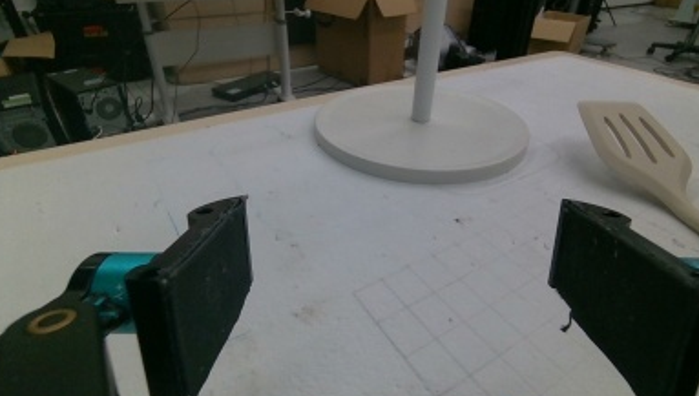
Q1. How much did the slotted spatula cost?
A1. Can't tell from the photo.

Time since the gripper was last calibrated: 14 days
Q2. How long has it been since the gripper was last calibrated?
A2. It has been 14 days since the gripper was last calibrated.

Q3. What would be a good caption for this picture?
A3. A gripper poised over a white worktable in a cluttered room.

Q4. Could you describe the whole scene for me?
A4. Two dark gripper fingers reach over a white tabletop that has a faint grid drawn on it. A round pale base with an upright pole stands on the table, and a beige slotted spatula lies to the right. Behind the table are cardboard boxes, cables and dark equipment on the floor.

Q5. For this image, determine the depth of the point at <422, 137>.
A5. roughly 36.3 centimetres

